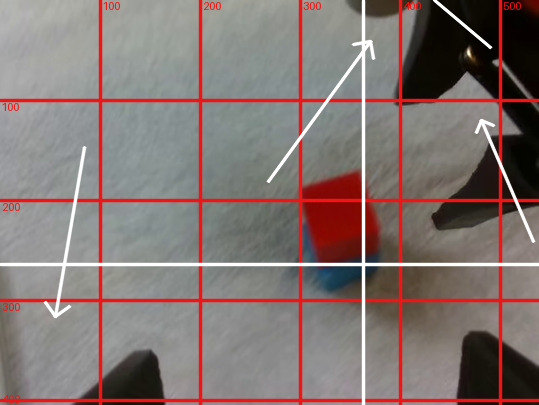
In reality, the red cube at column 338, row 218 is 42 millimeters wide.
